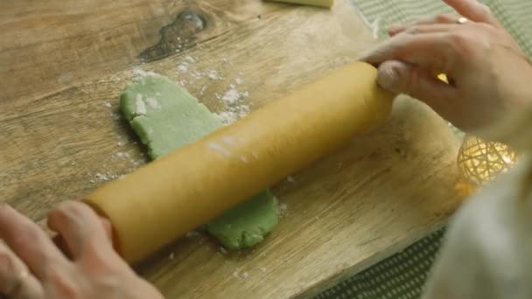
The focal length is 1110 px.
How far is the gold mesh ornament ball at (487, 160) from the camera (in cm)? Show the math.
Endpoints: (457, 159), (516, 159)
Actual span ≈ 4.1 cm
Span in the image = 516 - 457 = 59 px
Depth = focal length · actual span / span in the image = 1110 · 4.1 / 59 = 77.1 cm
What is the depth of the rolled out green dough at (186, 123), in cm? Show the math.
Endpoints: (139, 76), (262, 239)
Actual span ≈ 14.3 cm
Span in the image = √((262 - 139)² + (239 - 76)²) = 204 px
Depth = focal length · actual span / span in the image = 1110 · 14.3 / 204 = 77.8 cm
